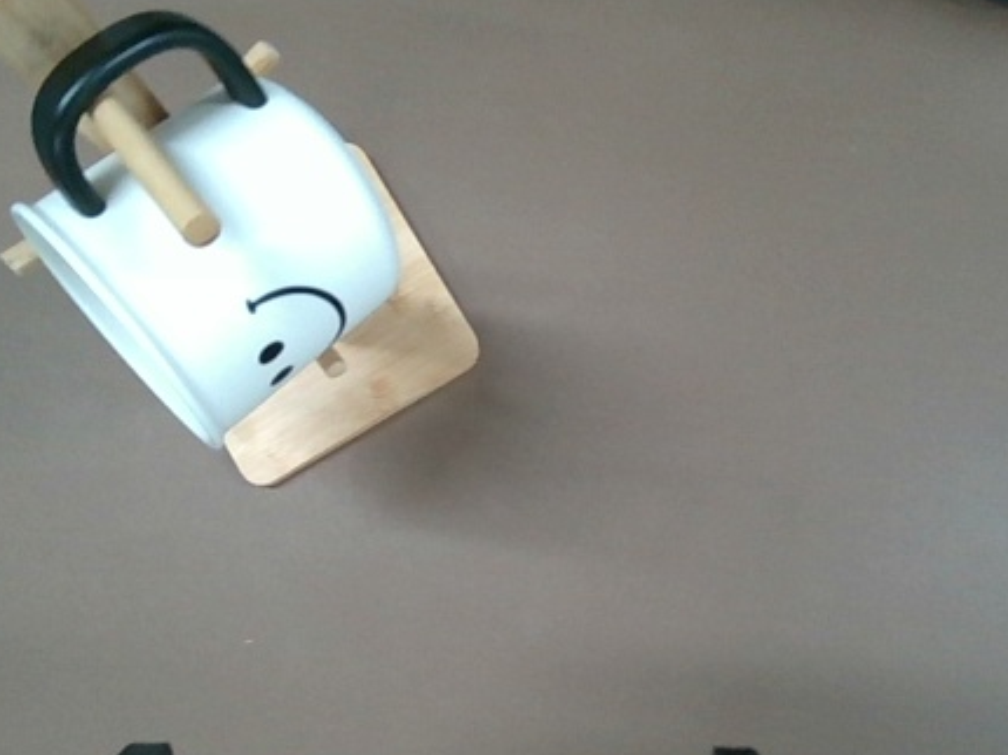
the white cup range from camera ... 26.0 centimeters
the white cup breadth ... 10.7 centimeters
